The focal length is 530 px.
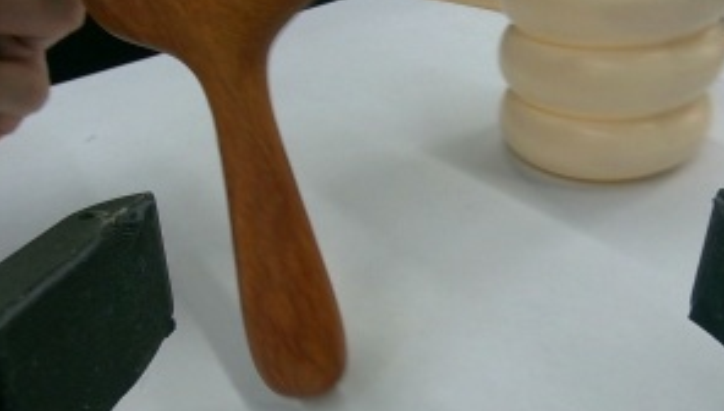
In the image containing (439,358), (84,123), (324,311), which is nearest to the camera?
(324,311)

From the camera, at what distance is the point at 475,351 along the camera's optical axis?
18.1 centimetres

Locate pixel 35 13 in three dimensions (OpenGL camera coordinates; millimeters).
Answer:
(-108, 64, -184)

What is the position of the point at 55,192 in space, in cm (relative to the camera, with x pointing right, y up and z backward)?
(-18.1, 0.8, -32.4)

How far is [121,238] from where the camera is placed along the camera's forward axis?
7.8 centimetres

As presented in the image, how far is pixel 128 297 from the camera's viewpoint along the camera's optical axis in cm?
8.0

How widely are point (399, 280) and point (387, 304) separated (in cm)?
1.4

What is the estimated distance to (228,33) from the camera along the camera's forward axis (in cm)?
14.3

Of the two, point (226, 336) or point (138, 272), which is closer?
point (138, 272)

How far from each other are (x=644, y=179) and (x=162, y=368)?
22.6 cm

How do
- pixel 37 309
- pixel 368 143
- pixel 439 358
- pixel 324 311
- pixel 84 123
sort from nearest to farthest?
pixel 37 309 < pixel 324 311 < pixel 439 358 < pixel 368 143 < pixel 84 123

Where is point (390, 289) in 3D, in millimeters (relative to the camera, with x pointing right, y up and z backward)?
(12, -34, -212)

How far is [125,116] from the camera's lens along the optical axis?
0.41 meters

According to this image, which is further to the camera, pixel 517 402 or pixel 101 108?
pixel 101 108

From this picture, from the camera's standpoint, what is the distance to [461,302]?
0.658ft

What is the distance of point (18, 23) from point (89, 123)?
244mm

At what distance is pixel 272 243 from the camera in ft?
0.51

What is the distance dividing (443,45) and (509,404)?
34.9 cm

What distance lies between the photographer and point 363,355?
0.611ft

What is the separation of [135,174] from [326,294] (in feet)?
0.70

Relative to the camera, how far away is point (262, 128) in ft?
0.49

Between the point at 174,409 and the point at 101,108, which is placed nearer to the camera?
the point at 174,409

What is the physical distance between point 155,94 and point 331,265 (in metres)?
0.29
